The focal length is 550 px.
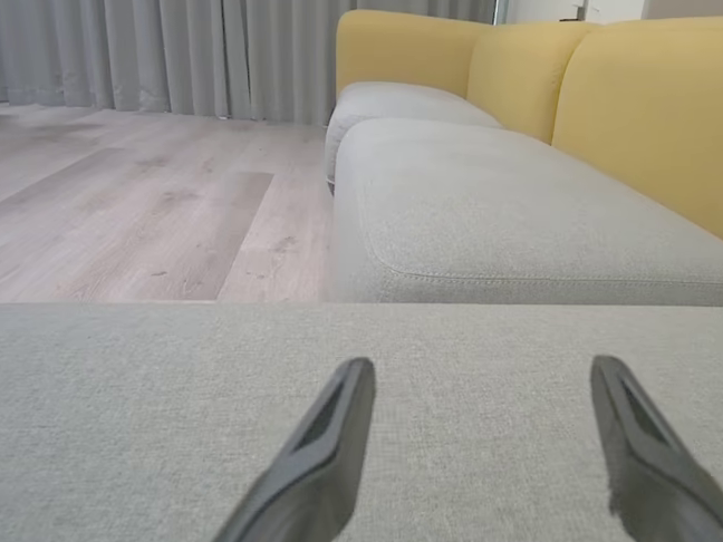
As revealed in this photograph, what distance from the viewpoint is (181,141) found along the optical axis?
9.204 ft

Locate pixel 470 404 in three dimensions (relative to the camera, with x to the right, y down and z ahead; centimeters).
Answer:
(5.6, 6.9, 27.5)

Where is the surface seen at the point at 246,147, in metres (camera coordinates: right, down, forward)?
(-0.520, -0.569, 2.789)

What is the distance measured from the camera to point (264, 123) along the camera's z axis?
3.524 m

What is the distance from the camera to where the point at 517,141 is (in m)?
1.291

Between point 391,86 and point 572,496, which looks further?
point 391,86

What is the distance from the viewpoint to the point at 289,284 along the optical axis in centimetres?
133.7

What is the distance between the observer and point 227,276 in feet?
4.513

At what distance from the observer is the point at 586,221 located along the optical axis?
68.5 centimetres

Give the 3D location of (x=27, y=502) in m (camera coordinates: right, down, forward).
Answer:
(-0.126, 0.088, 0.224)

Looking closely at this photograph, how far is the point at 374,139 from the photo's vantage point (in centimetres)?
119.0

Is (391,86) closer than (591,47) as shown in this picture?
No

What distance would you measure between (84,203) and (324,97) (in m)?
1.986

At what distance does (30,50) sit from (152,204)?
7.077ft

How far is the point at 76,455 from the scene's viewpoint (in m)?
0.248

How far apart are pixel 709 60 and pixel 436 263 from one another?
0.690m

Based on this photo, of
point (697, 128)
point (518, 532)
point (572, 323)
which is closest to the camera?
point (518, 532)

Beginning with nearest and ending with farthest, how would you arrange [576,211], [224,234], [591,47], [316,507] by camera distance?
[316,507], [576,211], [591,47], [224,234]

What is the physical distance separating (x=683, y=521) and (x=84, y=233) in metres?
1.713

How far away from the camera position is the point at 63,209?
177.9cm

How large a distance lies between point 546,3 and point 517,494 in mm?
2786

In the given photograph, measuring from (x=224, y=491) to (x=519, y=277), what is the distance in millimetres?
427
